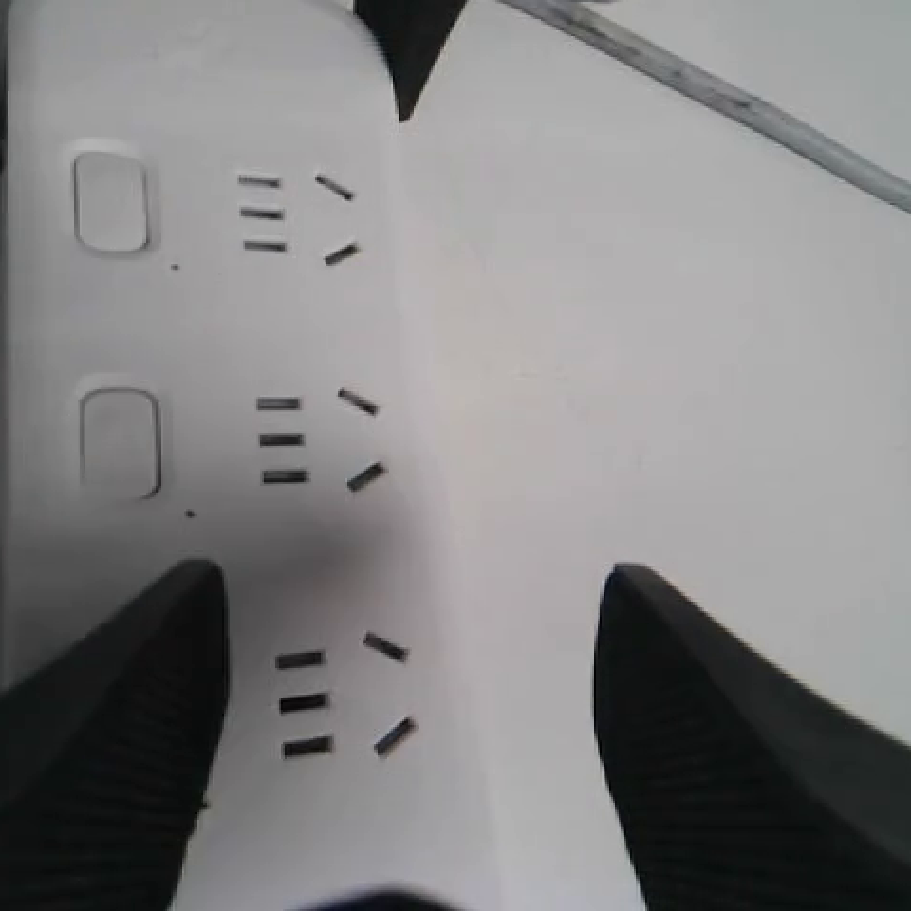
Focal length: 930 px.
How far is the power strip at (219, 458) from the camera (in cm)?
15.2
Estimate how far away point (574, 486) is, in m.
0.215
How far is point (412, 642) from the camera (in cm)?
15.5
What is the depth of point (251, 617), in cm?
14.6
